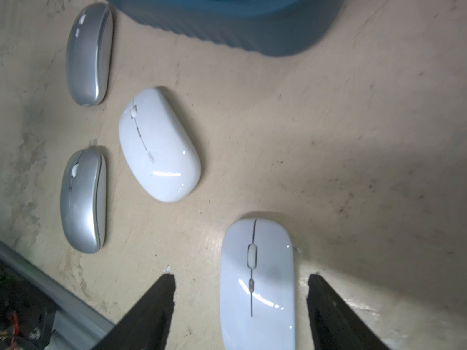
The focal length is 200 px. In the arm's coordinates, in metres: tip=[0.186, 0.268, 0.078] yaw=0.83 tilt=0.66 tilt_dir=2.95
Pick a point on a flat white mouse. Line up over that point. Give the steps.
Flat white mouse: at (256, 284)
Spot straight below the gripper: (268, 257)
Offset right in the image ≈ -0.007 m
Offset up in the image ≈ -0.017 m
Image right, in the arm's axes = (cos(yaw), sin(yaw)) = (cos(0.83), sin(0.83)) = (0.675, 0.738)
Image up, in the arm's axes = (-sin(yaw), cos(yaw)) = (-0.738, 0.675)
Move = offset right × image right + offset up × image up = -0.007 × (0.675, 0.738) + (-0.017) × (-0.738, 0.675) = (0.008, -0.017) m
Goal = tip + move = (0.186, 0.268) + (0.008, -0.017) = (0.194, 0.251) m
Length of the move = √(0.008² + (-0.017)²) = 0.019 m
Lined up to begin with (within 0.02 m)? 0.019 < 0.02, so yes
